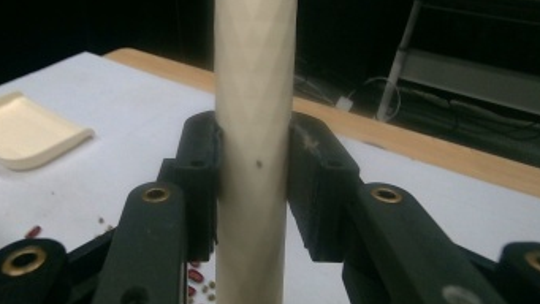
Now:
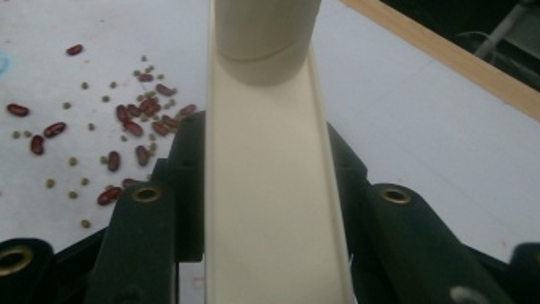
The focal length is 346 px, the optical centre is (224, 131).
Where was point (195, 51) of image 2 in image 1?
hidden
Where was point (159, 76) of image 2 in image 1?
hidden
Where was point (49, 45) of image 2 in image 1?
[6, 235]
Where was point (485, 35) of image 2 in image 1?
[385, 79]
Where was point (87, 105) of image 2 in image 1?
hidden
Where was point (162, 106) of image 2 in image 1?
hidden
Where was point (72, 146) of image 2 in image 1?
out of view
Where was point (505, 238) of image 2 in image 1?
hidden
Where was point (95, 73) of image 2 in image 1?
hidden
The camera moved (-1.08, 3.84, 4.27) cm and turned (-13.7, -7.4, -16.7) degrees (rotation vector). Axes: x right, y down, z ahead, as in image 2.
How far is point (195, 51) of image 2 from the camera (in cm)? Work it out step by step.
Same point in image 1: hidden, so can't triangulate
Depth by eye ≈ 32.6 cm
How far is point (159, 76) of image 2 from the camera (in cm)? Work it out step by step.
Same point in image 1: hidden, so can't triangulate
Depth by eye ≈ 29.3 cm
